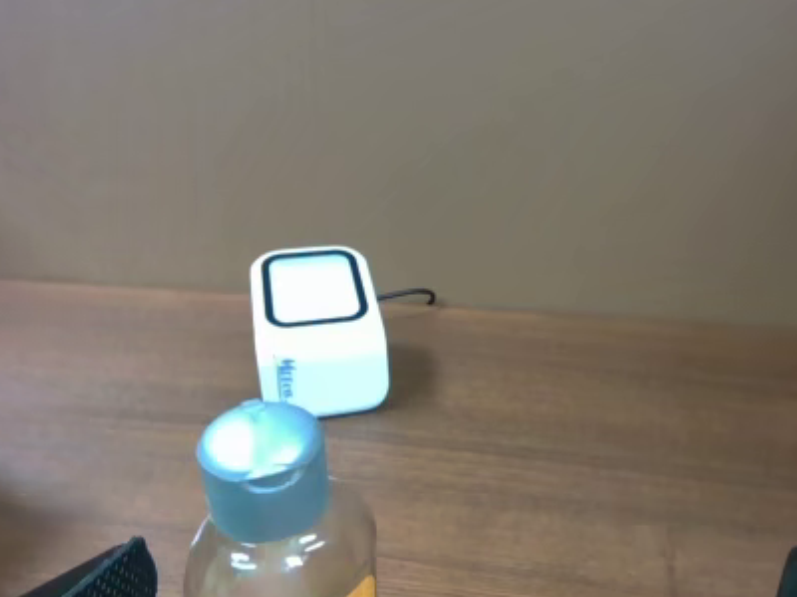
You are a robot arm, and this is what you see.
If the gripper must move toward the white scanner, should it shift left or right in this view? left
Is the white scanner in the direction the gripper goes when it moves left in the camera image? yes
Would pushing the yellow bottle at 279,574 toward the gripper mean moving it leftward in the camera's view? no
